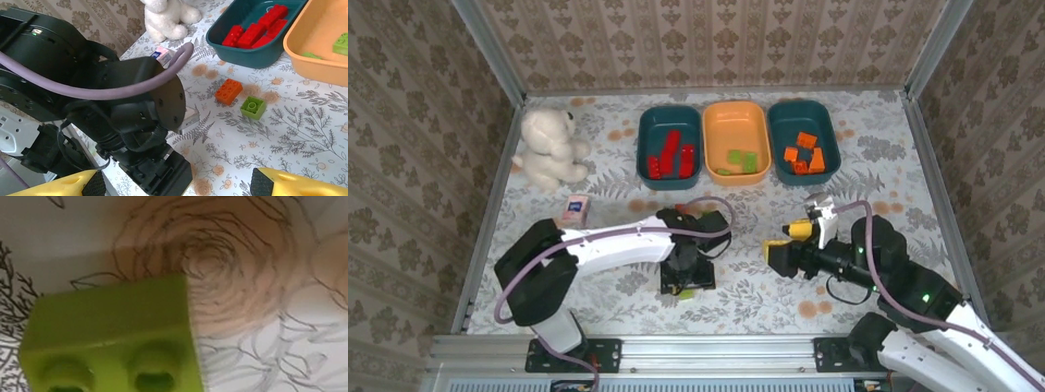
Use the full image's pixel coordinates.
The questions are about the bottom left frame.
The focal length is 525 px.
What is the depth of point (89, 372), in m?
0.10
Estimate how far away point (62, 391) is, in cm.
9.8
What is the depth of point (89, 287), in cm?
10.8
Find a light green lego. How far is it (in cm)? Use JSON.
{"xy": [120, 368], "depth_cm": 9.5}
